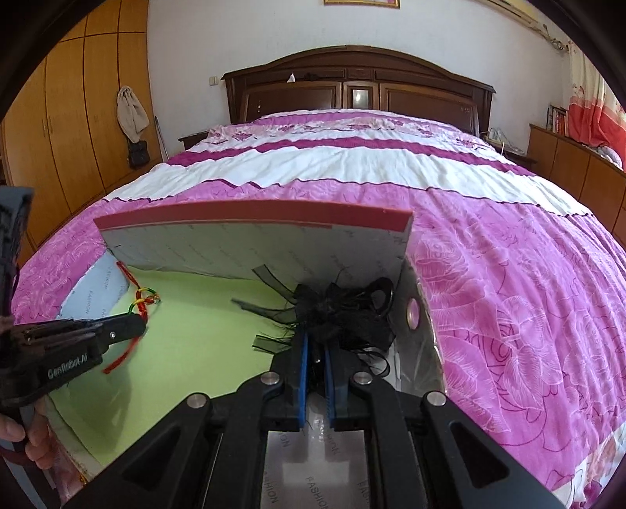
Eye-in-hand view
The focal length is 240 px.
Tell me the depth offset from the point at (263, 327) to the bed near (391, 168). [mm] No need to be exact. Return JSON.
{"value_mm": 263}
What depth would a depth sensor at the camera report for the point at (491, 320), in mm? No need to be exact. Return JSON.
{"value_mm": 135}
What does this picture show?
A black gripper reaches into an open box holding a black ribbon-like item, in a bedroom with a large bed covered in pink and white bedding.
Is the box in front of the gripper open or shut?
The box is open.
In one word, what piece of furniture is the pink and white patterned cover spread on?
Bed
